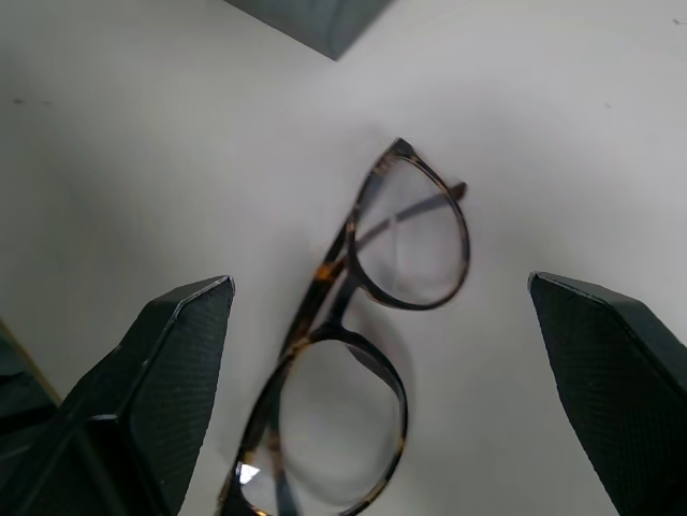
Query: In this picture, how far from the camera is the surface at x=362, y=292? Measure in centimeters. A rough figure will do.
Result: 15
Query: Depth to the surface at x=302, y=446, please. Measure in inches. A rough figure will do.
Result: 5
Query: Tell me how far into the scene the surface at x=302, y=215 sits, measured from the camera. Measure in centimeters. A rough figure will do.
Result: 16
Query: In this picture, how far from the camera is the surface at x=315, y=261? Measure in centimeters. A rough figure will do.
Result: 15
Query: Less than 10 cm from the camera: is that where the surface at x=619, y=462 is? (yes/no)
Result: yes
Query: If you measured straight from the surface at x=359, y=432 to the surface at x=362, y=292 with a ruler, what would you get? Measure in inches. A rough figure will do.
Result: 2
